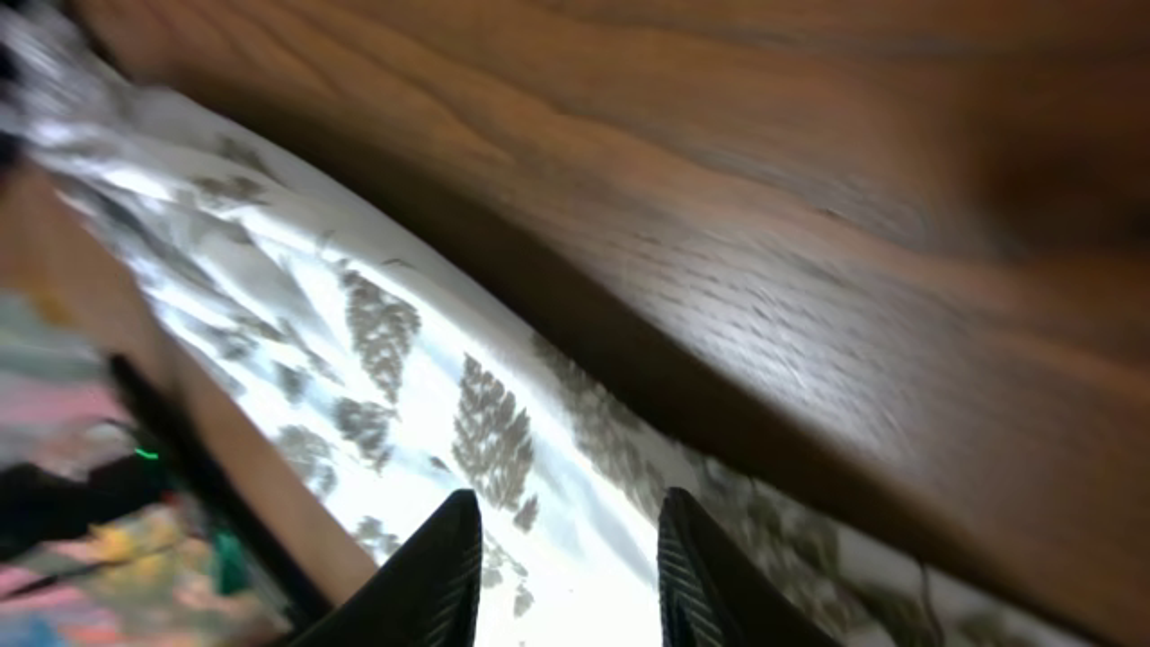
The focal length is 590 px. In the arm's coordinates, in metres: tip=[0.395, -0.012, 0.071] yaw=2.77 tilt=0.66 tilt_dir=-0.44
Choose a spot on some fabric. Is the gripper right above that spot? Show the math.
Fabric: at (536, 437)
Going straight down, the gripper lands at: (757, 364)
Error right in the picture ≈ -0.060 m
Error up in the picture ≈ -0.037 m
Picture right, in the arm's axes = (cos(yaw), sin(yaw)) = (cos(2.77), sin(2.77)) = (-0.932, 0.363)
Picture up, in the arm's axes = (-sin(yaw), cos(yaw)) = (-0.363, -0.932)
Move = error right × picture right + error up × picture up = -0.060 × (-0.932, 0.363) + (-0.037) × (-0.363, -0.932) = (0.069, 0.013) m
Target = tip + move = (0.395, -0.012) + (0.069, 0.013) = (0.464, 0.001) m
Length of the move = √(0.069² + 0.013²) = 0.070 m
Lined up (within 0.02 m)? 0.070 ≥ 0.02, so no
